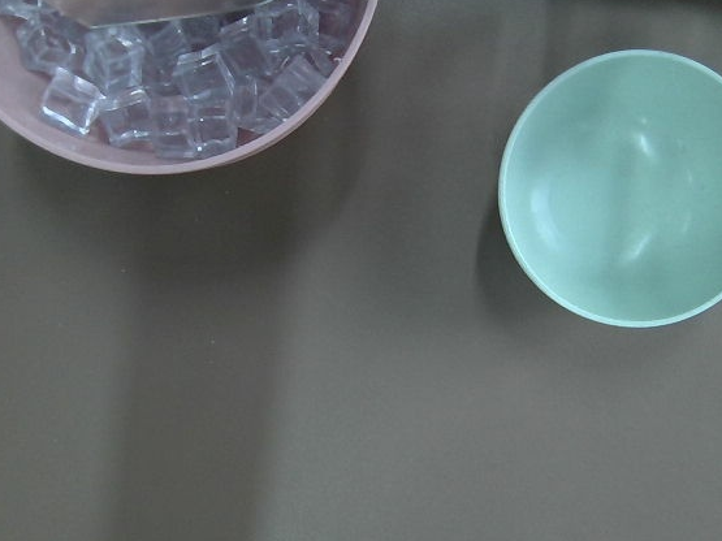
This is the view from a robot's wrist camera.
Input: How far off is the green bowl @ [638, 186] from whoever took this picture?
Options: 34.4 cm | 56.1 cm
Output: 34.4 cm
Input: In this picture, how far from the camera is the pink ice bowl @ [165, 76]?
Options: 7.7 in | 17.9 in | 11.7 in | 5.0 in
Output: 11.7 in
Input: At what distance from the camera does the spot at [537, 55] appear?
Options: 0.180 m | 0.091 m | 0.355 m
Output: 0.355 m
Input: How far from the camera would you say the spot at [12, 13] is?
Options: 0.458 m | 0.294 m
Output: 0.294 m
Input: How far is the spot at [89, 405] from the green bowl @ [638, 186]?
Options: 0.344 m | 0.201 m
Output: 0.344 m
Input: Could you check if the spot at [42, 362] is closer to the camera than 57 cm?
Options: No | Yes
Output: Yes
